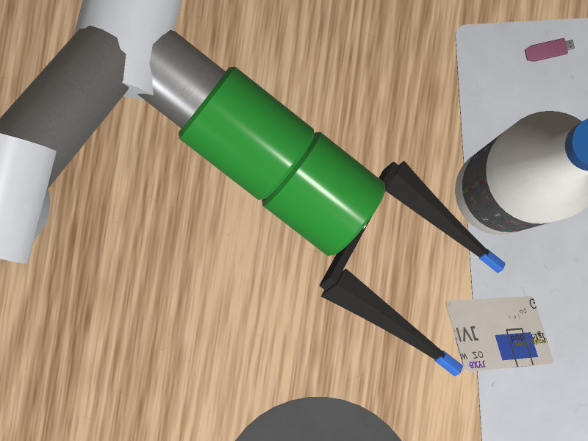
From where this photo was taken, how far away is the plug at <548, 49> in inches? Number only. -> 36.3
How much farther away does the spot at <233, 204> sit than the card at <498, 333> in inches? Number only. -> 5.4
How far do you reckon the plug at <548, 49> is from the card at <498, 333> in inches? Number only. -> 10.9
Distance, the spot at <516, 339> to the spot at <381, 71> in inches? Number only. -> 10.8
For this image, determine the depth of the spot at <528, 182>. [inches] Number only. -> 27.7
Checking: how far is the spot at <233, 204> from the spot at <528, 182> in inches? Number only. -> 11.8
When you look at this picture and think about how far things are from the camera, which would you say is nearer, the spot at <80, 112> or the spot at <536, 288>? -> spot at <80, 112>
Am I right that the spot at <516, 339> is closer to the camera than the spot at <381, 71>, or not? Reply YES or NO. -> YES
